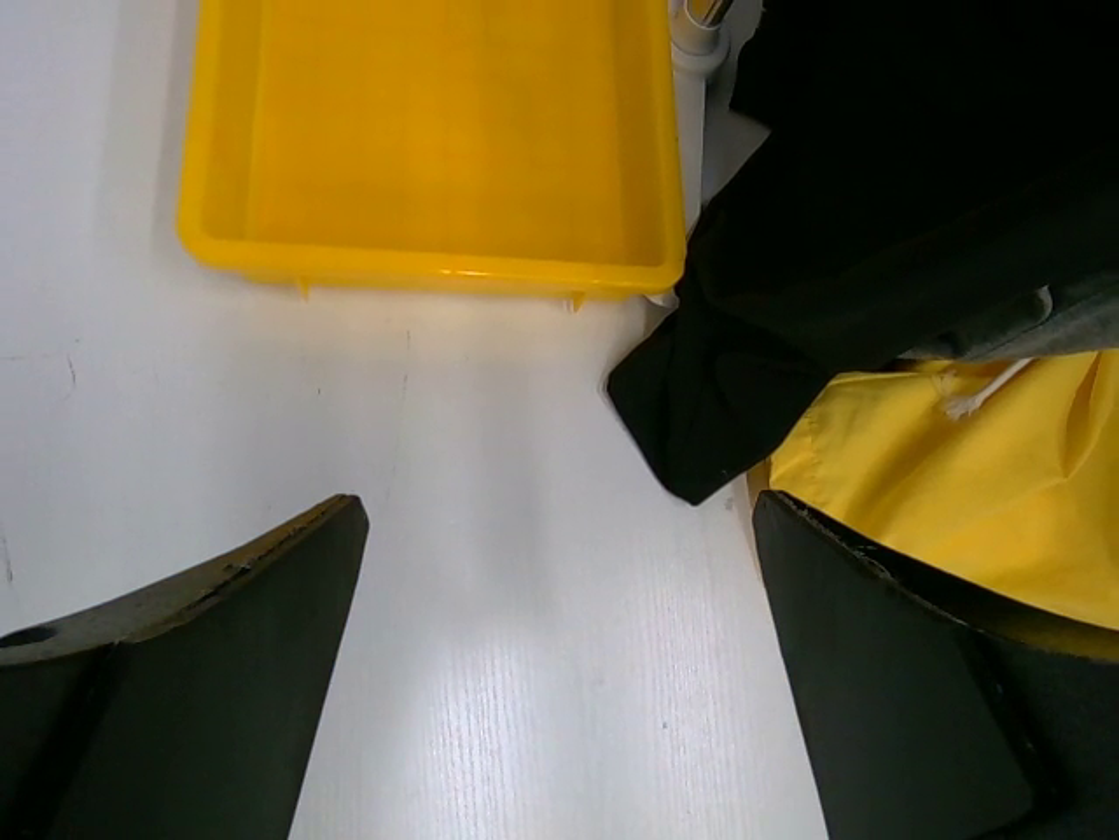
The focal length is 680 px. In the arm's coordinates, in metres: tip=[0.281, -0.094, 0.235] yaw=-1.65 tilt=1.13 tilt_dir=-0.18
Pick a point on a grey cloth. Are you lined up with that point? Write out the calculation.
Grey cloth: at (1062, 319)
Spot straight below the gripper: (476, 553)
Error right in the picture: about 0.239 m
Error up in the picture: about 0.092 m
Picture right, in the arm's axes = (cos(yaw), sin(yaw)) = (cos(-1.65), sin(-1.65)) = (-0.079, -0.997)
Picture up, in the arm's axes = (-sin(yaw), cos(yaw)) = (0.997, -0.079)
Move = error right * picture right + error up * picture up = 0.239 * (-0.079, -0.997) + 0.092 * (0.997, -0.079) = (0.073, -0.246) m
Target = tip + move = (0.281, -0.094) + (0.073, -0.246) = (0.354, -0.340) m
Distance to move = sqrt(0.073^2 + (-0.246)^2) = 0.257 m
Lined up (within 0.02 m)? 0.257 >= 0.02, so no
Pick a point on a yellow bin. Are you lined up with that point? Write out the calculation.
Yellow bin: at (425, 144)
Spot straight below the gripper: (476, 553)
Error right in the picture: about -0.036 m
Error up in the picture: about 0.242 m
Picture right, in the arm's axes = (cos(yaw), sin(yaw)) = (cos(-1.65), sin(-1.65)) = (-0.079, -0.997)
Picture up, in the arm's axes = (-sin(yaw), cos(yaw)) = (0.997, -0.079)
Move = error right * picture right + error up * picture up = -0.036 * (-0.079, -0.997) + 0.242 * (0.997, -0.079) = (0.244, 0.017) m
Target = tip + move = (0.281, -0.094) + (0.244, 0.017) = (0.525, -0.077) m
Distance to move = sqrt(0.244^2 + 0.017^2) = 0.245 m
Lined up (within 0.02 m)? 0.245 >= 0.02, so no
